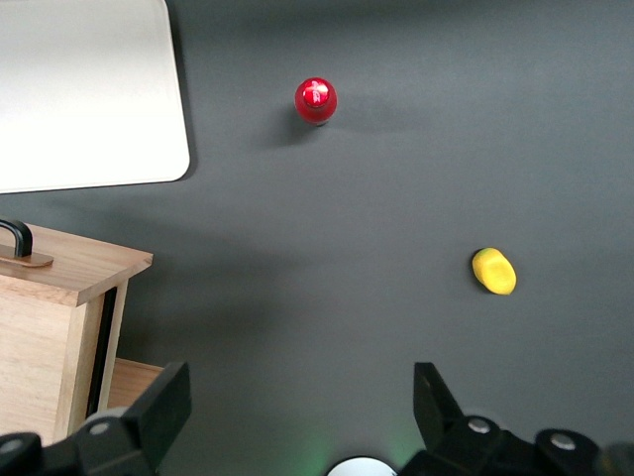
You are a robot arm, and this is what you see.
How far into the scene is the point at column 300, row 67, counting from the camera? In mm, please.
556 millimetres, roughly.
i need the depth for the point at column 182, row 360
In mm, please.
Depth: 660 millimetres.
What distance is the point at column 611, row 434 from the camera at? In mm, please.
It's about 718 millimetres away.
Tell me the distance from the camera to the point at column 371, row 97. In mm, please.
Its depth is about 568 millimetres.
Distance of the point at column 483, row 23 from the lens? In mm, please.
Roughly 547 millimetres from the viewpoint.
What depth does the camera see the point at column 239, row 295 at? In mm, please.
Roughly 635 millimetres.
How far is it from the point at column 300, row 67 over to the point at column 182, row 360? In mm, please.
About 518 millimetres apart.
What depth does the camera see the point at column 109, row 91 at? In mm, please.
I'd say 557 millimetres.
